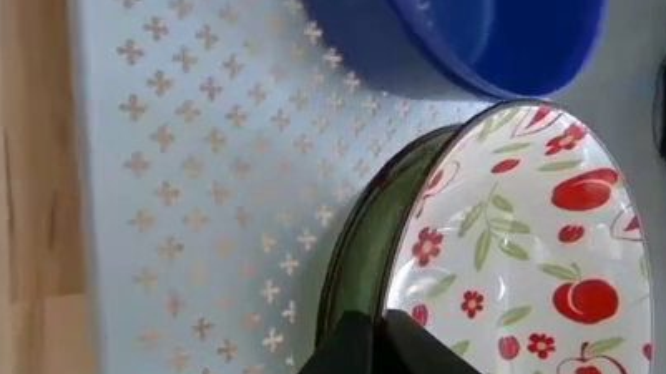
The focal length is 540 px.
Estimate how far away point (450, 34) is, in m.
0.213
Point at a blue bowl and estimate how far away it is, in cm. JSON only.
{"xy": [455, 17], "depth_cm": 21.5}
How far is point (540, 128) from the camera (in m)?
0.141
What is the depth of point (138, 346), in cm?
15.0
